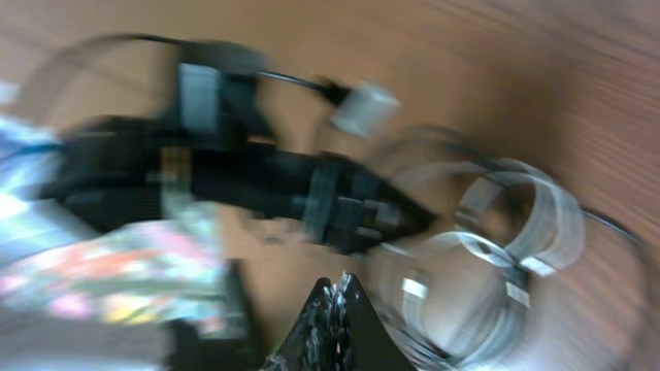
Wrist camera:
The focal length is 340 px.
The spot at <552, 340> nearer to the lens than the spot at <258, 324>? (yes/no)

Yes

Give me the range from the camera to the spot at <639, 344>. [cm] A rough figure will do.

23 cm

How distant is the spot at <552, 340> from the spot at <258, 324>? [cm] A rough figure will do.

45 cm

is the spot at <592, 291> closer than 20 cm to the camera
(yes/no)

No

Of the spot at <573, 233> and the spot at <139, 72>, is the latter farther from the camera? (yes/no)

Yes

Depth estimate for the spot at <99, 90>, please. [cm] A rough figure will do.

80 cm

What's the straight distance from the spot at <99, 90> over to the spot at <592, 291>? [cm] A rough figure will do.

98 cm

